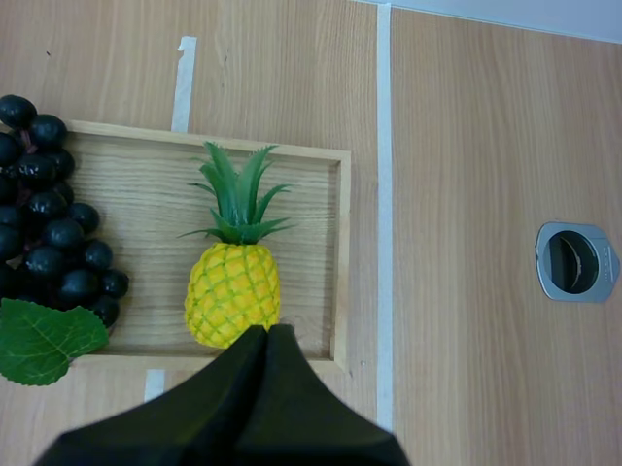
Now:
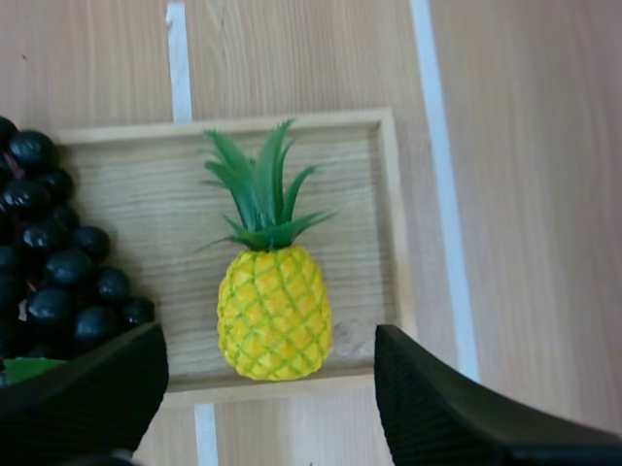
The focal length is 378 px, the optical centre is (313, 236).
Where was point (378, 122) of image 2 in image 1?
[339, 161]
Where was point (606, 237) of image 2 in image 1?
[501, 278]
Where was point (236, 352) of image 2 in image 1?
[200, 321]
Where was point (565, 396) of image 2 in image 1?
[457, 401]
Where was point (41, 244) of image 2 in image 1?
[42, 210]
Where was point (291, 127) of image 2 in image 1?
[270, 152]
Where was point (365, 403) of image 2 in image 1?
hidden
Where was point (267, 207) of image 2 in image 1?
[243, 210]
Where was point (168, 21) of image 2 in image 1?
[180, 50]
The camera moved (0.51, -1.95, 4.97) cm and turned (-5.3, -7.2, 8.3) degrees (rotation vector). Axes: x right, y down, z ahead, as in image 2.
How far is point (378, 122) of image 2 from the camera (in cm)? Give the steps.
Match in image 1: (339, 161)
Lens distortion: small
With the camera's turn undone = (339, 161) rotated by (5.3, 7.2, -8.3) degrees = (374, 116)
Shift in y = 116 - 122 = -6 px, too small to triangulate
Estimated depth ≈ 22.7 cm
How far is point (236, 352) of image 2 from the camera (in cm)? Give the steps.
Match in image 1: (200, 321)
Lens distortion: small
With the camera's turn undone = (200, 321) rotated by (5.3, 7.2, -8.3) degrees = (262, 295)
Shift in y = 295 - 352 = -57 px
Pixels from centre = 295 - 236 = 59 px
Depth = (focal length × move down - pixels from centre × move ahead) / shift = (378 × (-1.95) - 59 × 4.97) / (-57) = (-737.1 - 293.23) / (-57) = -1030.33 / (-57) = 18.1 cm
